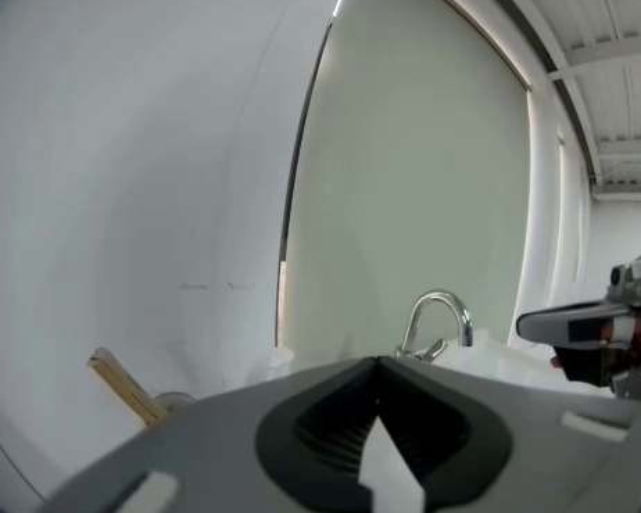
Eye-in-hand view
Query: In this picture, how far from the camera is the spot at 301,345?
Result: 0.531 m
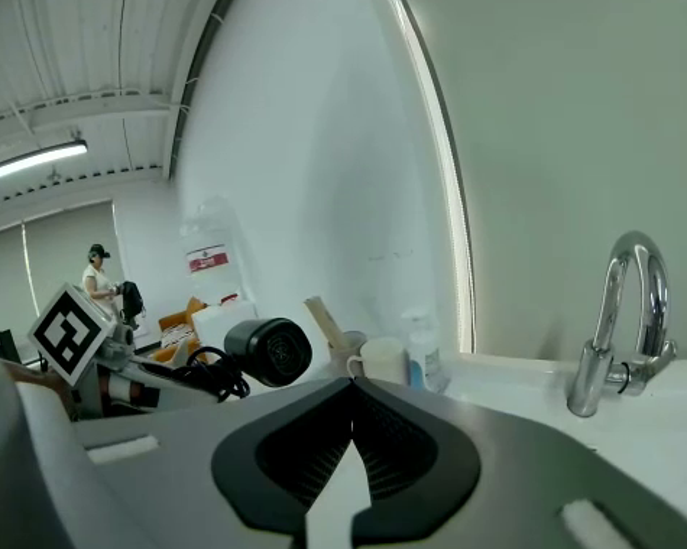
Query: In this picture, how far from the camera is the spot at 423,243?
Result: 0.369 m
